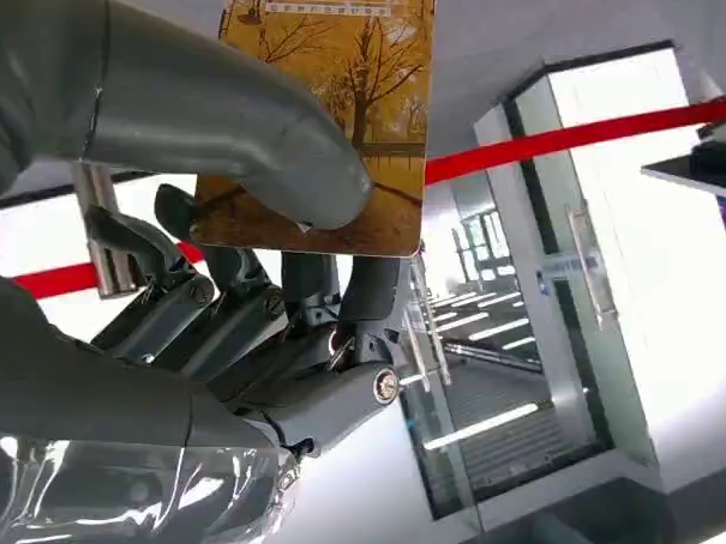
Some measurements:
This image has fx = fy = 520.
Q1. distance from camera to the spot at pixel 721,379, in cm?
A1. approx. 331.4 centimeters

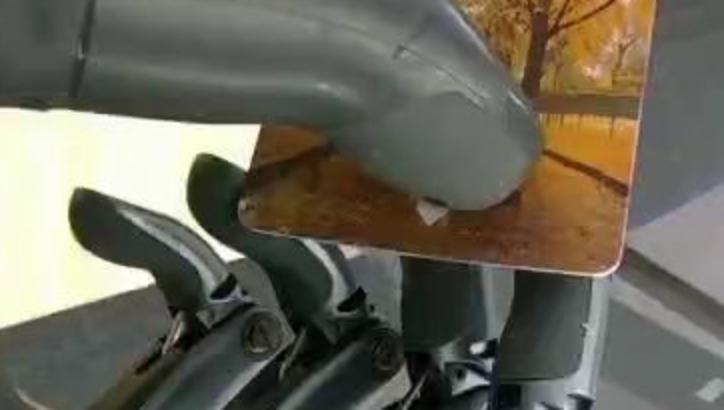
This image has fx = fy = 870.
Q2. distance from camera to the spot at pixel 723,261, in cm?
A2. approx. 392.4 centimeters

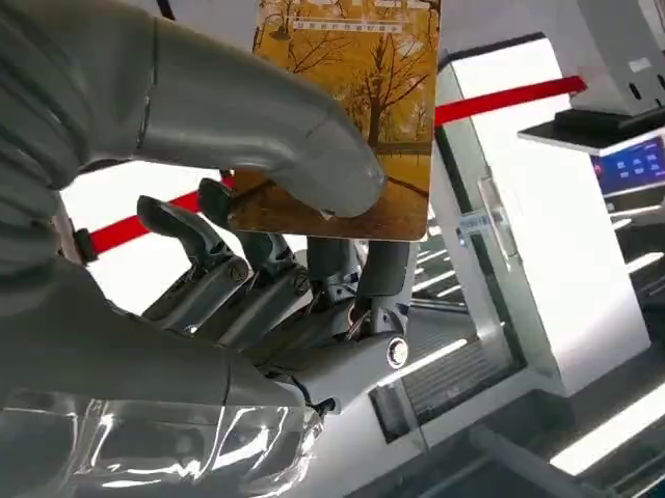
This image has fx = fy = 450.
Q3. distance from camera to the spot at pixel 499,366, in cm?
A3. approx. 394.3 centimeters

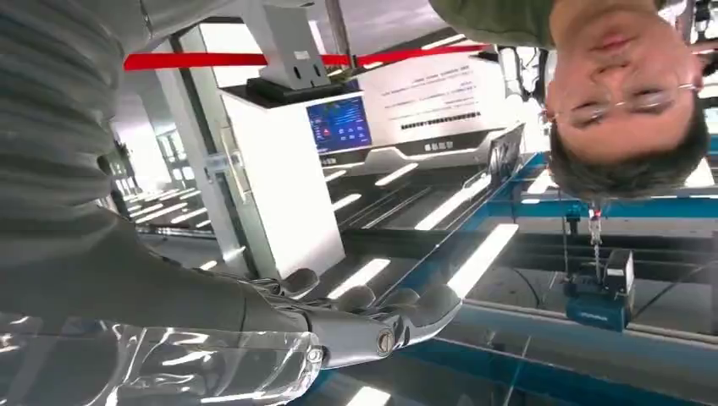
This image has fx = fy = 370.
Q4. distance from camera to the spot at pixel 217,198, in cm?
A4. approx. 403.5 centimeters

